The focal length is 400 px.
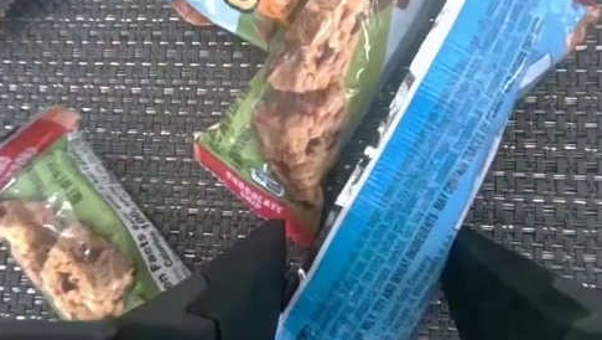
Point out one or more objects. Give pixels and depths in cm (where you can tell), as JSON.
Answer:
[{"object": "green-and-red bar", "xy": [304, 139], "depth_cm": 8.9}, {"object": "blue-wrapped bar", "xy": [430, 176]}]

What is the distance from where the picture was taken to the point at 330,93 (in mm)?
88

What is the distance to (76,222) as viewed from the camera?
102 mm

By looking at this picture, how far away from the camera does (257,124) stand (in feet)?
0.30

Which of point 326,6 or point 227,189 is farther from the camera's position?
point 227,189

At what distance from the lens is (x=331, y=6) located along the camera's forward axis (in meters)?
0.09

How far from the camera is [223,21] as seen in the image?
0.10m

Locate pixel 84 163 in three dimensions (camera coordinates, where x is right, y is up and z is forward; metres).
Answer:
(-0.056, 0.002, 0.108)

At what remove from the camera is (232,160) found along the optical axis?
0.10 meters

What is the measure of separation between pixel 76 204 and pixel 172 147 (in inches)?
1.15

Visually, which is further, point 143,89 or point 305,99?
point 143,89

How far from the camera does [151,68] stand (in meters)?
0.12

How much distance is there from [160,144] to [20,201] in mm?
37

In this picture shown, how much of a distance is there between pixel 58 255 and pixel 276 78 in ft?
0.22

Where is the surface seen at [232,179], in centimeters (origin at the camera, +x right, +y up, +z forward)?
(-1.7, -0.2, 10.1)

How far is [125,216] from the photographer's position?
10.7cm

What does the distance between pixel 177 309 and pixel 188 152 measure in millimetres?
65
